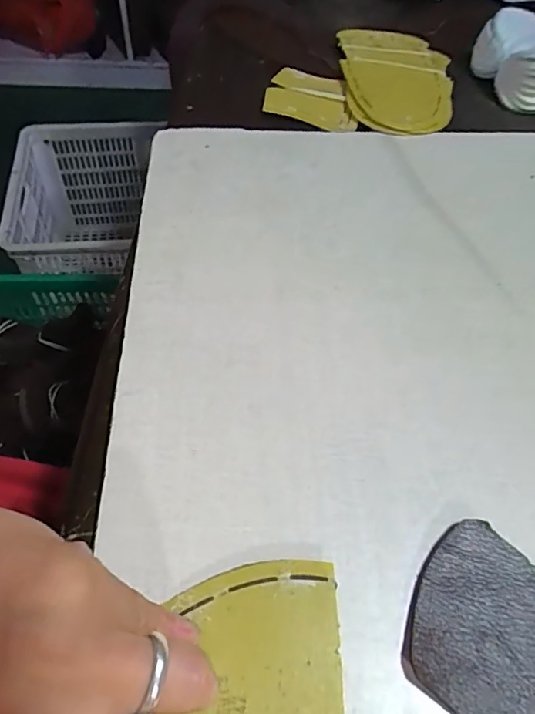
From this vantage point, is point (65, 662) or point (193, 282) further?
point (193, 282)

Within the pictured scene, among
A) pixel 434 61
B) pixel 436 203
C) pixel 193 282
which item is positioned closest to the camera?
pixel 193 282

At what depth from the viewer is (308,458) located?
0.26 m

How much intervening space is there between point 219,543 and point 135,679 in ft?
0.27

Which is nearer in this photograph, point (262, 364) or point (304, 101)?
point (262, 364)

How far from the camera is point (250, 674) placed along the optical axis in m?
0.20

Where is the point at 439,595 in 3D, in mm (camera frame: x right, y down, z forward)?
(74, 102, 218)

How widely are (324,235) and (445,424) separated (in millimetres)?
155

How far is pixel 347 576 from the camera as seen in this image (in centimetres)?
22.2

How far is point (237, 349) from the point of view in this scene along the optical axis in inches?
11.38

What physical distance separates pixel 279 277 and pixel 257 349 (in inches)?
2.35

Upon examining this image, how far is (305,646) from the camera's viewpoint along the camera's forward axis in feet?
0.67

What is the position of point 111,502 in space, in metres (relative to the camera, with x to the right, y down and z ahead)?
(-0.072, 0.067, 0.235)

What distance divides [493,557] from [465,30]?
719 millimetres

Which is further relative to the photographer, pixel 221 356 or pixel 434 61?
pixel 434 61

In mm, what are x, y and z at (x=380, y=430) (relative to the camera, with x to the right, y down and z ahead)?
(59, 38, 267)

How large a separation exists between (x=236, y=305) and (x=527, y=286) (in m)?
0.19

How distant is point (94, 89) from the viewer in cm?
190.7

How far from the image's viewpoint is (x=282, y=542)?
9.03 inches

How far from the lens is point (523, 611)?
21.7 centimetres

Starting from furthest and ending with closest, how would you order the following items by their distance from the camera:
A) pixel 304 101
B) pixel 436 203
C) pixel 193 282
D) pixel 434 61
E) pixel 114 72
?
pixel 114 72 > pixel 434 61 > pixel 304 101 > pixel 436 203 > pixel 193 282

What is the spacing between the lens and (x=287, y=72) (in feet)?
1.59

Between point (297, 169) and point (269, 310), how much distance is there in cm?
15.4
